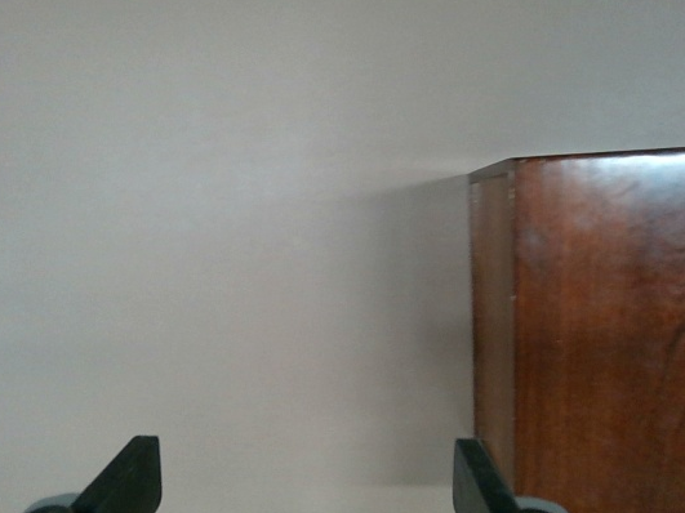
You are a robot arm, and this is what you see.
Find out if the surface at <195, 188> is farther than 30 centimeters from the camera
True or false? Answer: True.
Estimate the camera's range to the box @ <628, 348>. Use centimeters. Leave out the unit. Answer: 41
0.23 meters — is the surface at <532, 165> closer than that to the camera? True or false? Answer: False.
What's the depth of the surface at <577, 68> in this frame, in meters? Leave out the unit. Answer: 0.59
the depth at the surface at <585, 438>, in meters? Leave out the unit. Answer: 0.42
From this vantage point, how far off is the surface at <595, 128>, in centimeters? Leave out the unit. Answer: 59
